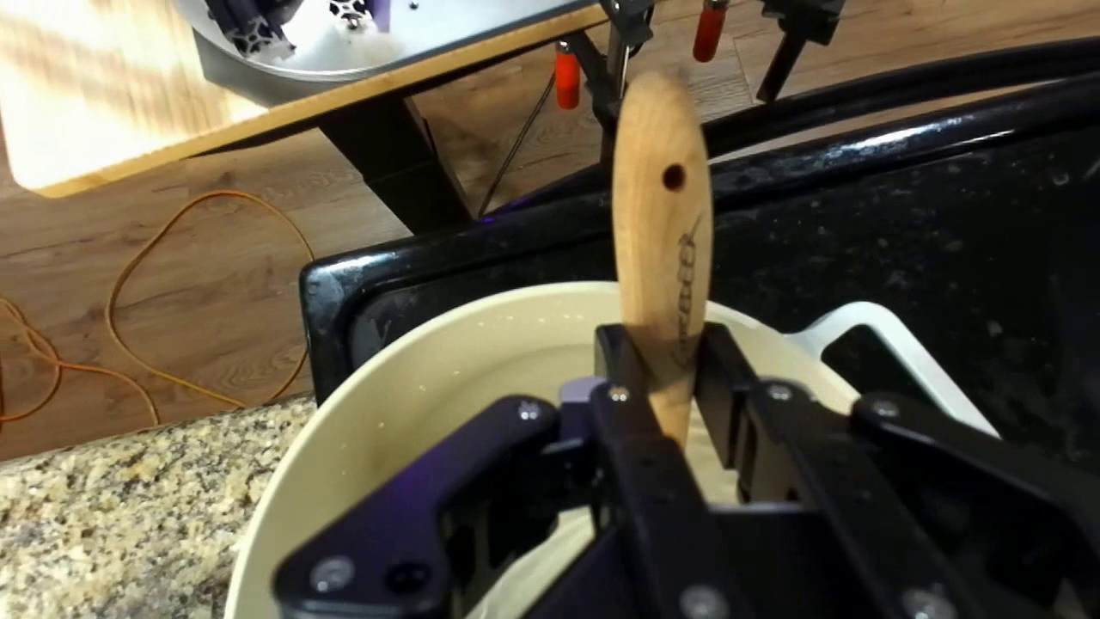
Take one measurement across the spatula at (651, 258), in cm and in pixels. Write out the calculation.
True span ≈ 2.4 cm
Endpoints: (615, 258), (712, 258)
Apparent span = 712 - 615 = 97 px
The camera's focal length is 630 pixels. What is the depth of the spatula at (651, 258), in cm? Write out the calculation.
Depth = focal length · true span / apparent span = 630 · 2.4 / 97 = 15.6 cm
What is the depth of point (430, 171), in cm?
66.5
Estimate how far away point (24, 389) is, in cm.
131.0
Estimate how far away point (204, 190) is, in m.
1.368
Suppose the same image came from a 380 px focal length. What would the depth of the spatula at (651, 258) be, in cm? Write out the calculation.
Depth = focal length · true span / apparent span = 380 · 2.4 / 97 = 9.4 cm
